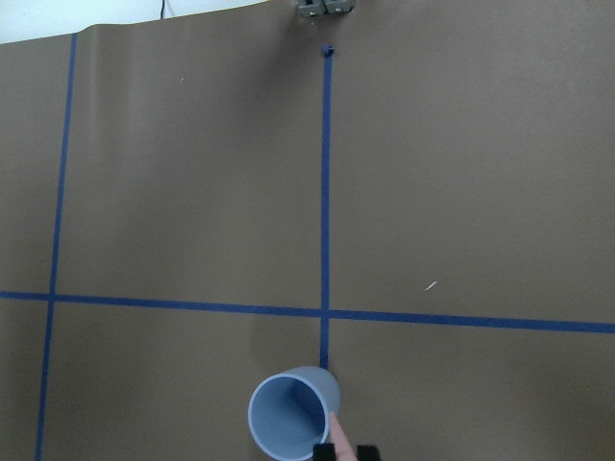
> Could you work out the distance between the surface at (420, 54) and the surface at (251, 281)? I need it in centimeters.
About 33.9 centimetres.
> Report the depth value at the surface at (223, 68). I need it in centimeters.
About 59.4 centimetres.
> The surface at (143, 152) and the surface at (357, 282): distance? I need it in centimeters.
About 34.6 centimetres.
